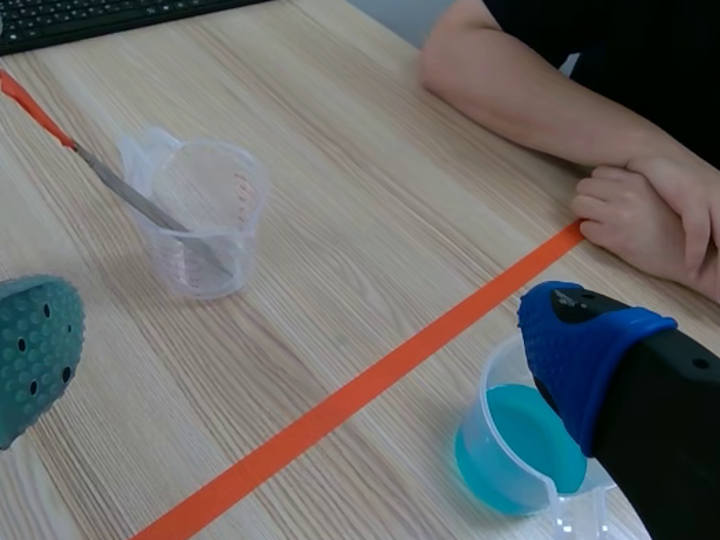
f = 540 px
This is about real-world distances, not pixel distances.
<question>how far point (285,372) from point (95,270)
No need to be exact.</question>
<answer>It comes to 17 centimeters.</answer>
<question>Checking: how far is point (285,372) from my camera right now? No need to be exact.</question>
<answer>I'd estimate 37 centimeters.</answer>
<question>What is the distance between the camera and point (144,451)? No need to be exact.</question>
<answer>Estimated at 32 centimeters.</answer>
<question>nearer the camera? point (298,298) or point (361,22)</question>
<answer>Going with point (298,298).</answer>
